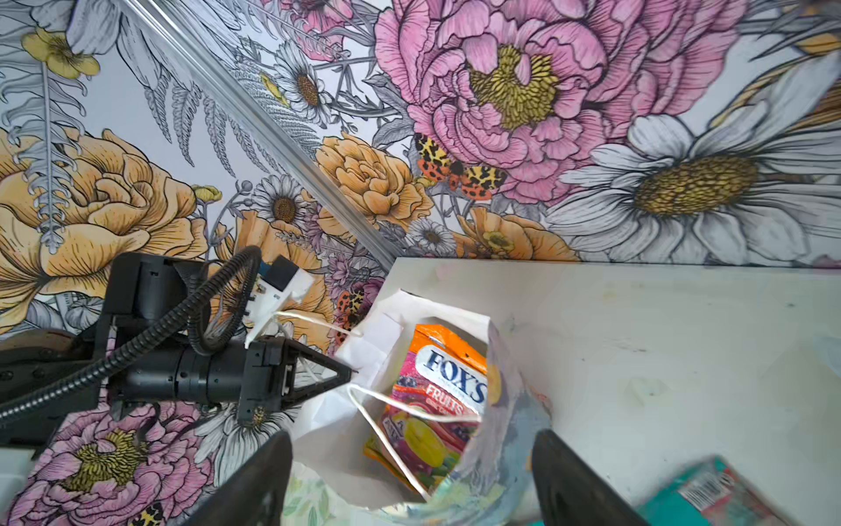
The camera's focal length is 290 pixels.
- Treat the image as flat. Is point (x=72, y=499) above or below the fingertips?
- below
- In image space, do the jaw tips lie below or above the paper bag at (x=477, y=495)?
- above
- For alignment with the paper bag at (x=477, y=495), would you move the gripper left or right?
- right
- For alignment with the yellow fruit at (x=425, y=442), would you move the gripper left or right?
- right
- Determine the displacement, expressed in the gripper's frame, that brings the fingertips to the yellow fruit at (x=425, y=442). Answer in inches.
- right 0.5 inches; down 8.6 inches; forward 6.1 inches
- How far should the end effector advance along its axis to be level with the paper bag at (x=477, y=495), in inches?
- about 3.1 inches
